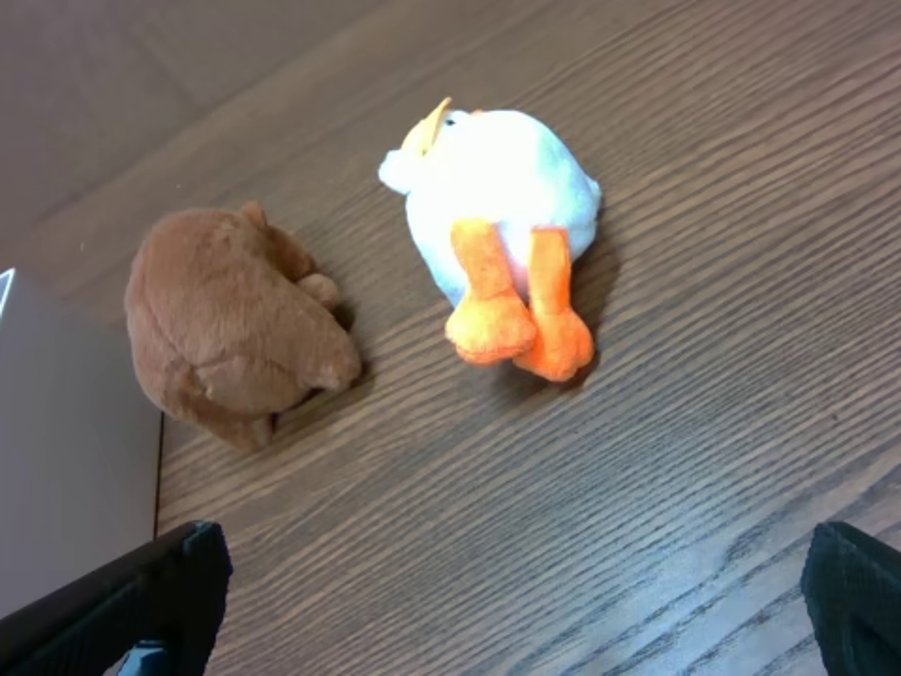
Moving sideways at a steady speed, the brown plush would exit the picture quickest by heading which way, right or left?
left
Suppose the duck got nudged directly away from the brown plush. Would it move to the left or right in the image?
right
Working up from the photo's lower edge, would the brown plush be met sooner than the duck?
yes
